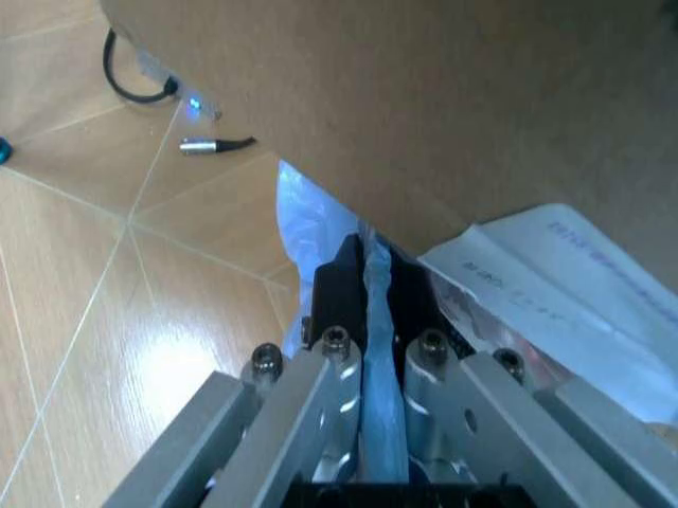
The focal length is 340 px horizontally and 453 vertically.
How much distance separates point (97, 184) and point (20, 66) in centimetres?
18.6

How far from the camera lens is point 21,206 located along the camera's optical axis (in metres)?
0.449

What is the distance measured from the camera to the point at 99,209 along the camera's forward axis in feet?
1.539

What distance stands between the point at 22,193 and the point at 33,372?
182 millimetres

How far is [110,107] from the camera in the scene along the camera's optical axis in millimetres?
511

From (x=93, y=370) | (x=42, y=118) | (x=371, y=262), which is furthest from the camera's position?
(x=42, y=118)

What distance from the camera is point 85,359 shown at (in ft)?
1.373

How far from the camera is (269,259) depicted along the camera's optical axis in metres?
0.498

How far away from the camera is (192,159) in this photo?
0.516 metres

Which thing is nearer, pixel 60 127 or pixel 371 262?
pixel 371 262

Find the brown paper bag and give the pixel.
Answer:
(477,106)

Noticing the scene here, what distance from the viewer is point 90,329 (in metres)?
0.428

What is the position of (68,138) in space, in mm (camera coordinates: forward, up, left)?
(486, 126, 385)

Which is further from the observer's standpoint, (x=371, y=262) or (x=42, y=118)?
(x=42, y=118)

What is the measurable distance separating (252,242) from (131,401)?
0.211 metres

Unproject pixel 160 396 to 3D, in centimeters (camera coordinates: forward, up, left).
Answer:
(42.3, -12.9, 22.0)

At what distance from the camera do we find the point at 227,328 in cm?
46.1

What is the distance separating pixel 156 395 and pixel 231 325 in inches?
4.24
